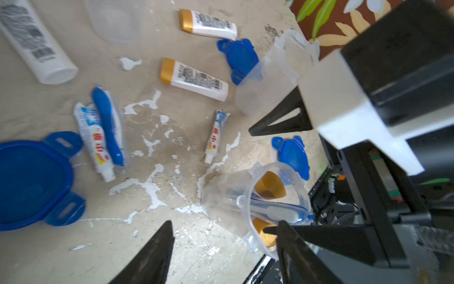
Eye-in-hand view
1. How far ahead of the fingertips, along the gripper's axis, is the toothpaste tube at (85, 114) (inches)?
5.2 in or so.
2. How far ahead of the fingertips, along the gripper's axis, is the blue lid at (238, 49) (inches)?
13.7 in or so.
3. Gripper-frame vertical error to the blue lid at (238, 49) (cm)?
It's 9.6 cm up in the gripper's frame.
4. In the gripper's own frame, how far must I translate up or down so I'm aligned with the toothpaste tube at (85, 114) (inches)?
It's 0.9 in up.
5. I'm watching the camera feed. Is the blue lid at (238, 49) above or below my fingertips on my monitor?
The blue lid at (238, 49) appears above the fingertips in the image.
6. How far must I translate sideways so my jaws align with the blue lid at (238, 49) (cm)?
Roughly 3.0 cm right.
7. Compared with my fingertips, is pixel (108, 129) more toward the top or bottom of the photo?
Pixel (108, 129) is closer to the top edge than the fingertips.
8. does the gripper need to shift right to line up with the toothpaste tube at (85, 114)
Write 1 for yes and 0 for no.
0
